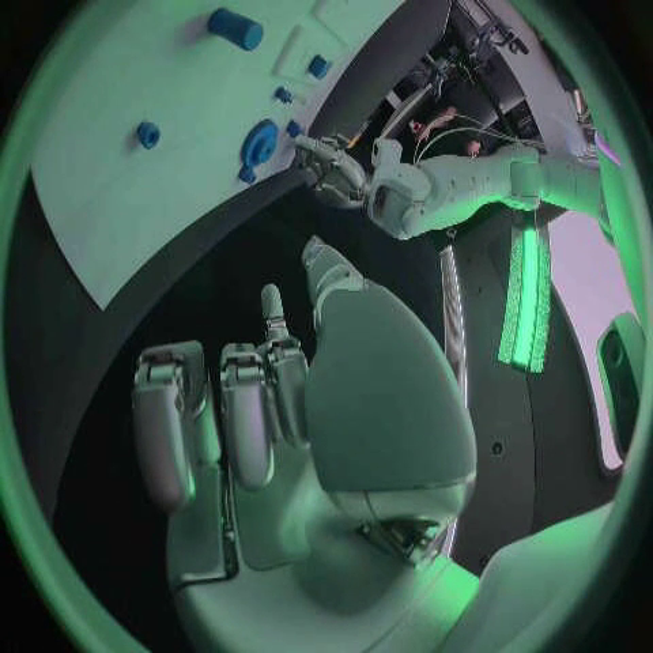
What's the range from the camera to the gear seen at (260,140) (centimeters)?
Its depth is about 18.4 centimeters.
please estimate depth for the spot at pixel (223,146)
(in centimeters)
15.1 centimeters, roughly.
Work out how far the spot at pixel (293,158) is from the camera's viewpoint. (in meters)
0.331 meters, roughly.
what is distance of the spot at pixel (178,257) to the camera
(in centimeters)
That's 23.1 centimeters.
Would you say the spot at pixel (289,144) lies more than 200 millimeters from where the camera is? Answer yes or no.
Yes.
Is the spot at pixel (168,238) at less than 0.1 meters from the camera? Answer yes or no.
No.
